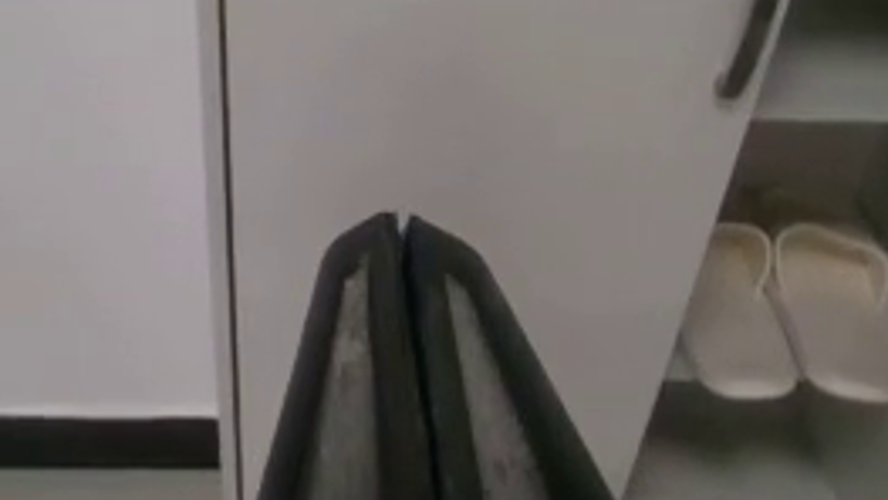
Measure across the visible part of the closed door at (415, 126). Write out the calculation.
Actual span ≈ 22.3 cm
Edge pixels: (231, 126), (747, 126)
Apparent span = 747 - 231 = 516 px
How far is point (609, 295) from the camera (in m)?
0.55
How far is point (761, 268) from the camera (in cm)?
73.9
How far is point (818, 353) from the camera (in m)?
0.70
